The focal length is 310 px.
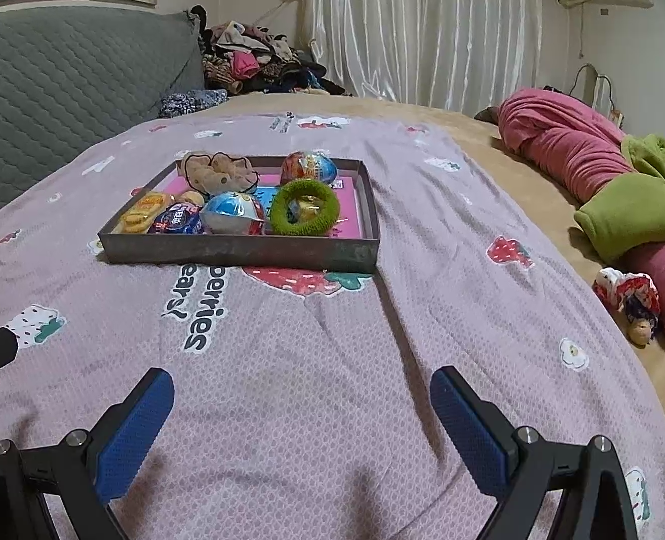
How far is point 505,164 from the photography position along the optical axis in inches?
26.98

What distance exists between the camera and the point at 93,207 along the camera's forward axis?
376mm

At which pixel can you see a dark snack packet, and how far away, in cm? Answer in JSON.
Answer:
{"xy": [177, 220], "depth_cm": 30.8}

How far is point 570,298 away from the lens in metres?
0.269

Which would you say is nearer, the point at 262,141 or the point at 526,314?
the point at 526,314

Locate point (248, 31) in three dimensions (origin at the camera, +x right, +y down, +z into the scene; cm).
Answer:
(-52.1, -164.4, 160.6)

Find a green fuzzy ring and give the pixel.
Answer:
(305, 207)

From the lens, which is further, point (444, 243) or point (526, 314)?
point (444, 243)

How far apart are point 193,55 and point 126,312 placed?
175.6 centimetres

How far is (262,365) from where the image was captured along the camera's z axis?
7.54 inches

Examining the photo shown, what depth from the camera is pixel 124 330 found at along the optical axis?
208 millimetres

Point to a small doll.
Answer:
[631, 300]

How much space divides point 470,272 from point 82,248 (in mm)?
445

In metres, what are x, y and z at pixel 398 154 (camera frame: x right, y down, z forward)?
(0.132, -0.224, 0.568)

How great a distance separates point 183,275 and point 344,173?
0.973 feet

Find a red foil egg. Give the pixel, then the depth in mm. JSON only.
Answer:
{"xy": [310, 168], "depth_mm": 400}

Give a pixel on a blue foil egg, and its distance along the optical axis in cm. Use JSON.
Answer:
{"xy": [231, 214], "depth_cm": 27.7}

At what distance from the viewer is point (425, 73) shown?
2.186 meters

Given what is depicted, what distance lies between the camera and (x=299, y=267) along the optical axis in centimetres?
29.8

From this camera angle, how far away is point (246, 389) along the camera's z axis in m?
0.175

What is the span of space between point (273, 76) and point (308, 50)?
80.4 centimetres

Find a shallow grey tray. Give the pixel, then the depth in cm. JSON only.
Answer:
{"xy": [236, 249], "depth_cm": 28.7}

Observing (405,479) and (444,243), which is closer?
(405,479)
